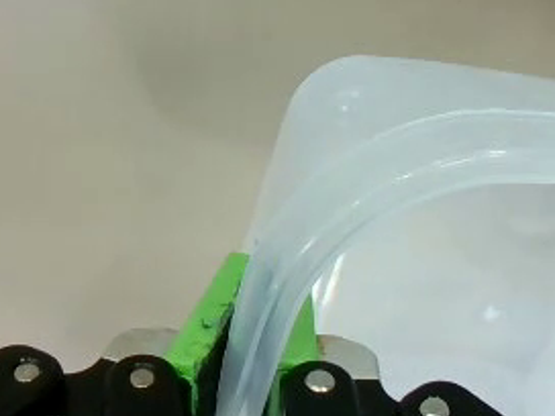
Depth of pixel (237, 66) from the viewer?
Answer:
around 33.8 centimetres
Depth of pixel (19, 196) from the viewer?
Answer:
around 33.2 centimetres
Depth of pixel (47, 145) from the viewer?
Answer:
around 32.7 centimetres
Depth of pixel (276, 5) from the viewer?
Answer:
around 33.2 centimetres
